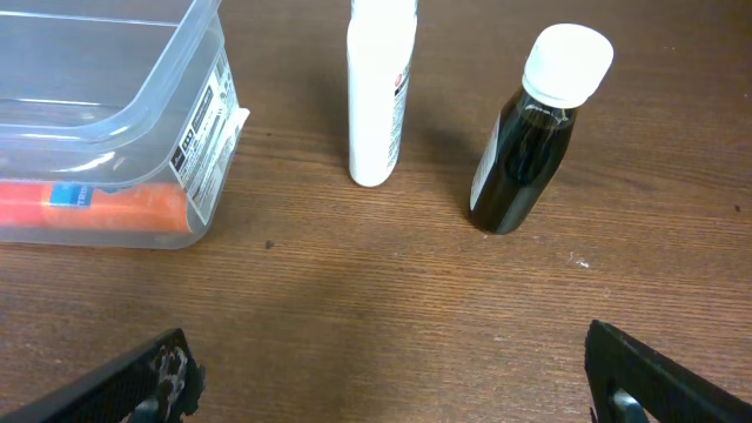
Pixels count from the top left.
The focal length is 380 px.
> If the white bottle at [377, 105] and the white cap at [570, 58] are sorted by x with reverse=False, which ends up last, the white cap at [570, 58] or the white bottle at [377, 105]?
a) the white bottle b) the white cap
b
> Rotate the picture 90 degrees clockwise. Does the white cap at [570, 58] end up above or below the white bottle at [377, 105]?
a) above b) below
b
